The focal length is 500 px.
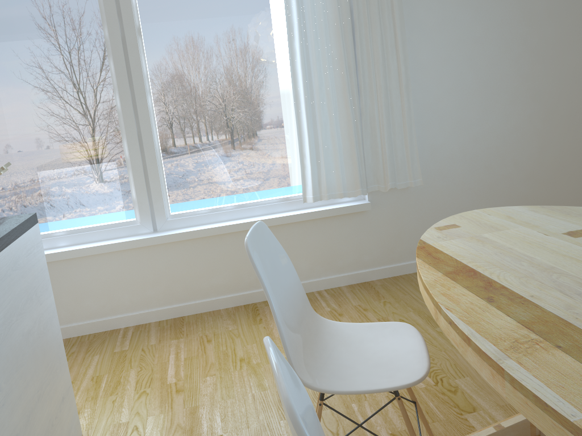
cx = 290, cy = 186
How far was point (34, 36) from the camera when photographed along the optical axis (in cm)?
283

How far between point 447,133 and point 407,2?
878 millimetres

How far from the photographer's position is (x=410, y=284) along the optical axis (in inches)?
128

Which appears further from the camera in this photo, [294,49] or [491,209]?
[294,49]

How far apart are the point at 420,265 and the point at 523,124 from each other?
2.35 meters

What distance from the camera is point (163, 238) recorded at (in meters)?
3.01

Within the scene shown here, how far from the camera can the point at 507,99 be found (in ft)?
11.1

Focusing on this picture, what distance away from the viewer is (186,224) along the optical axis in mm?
3132

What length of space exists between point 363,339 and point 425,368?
288mm

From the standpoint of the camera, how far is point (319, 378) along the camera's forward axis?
4.75 feet

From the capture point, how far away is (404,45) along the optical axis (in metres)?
3.11

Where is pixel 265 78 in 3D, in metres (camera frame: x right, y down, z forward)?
(-0.16, -0.67, 3.13)

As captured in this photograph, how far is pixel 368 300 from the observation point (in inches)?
121

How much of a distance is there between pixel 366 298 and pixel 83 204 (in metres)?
1.81

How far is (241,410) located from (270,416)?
0.14 meters

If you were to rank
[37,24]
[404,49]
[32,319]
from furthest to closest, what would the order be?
[404,49] → [37,24] → [32,319]

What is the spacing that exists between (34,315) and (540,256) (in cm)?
166

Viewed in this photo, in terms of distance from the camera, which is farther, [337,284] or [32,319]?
[337,284]

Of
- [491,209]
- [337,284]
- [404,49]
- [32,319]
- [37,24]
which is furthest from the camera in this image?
[337,284]

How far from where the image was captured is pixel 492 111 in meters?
3.37

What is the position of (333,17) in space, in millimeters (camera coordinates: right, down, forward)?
(254, -997, 2973)

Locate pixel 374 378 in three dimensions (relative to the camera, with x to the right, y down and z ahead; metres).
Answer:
(0.24, 0.55, 1.44)

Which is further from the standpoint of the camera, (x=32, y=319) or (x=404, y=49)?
(x=404, y=49)
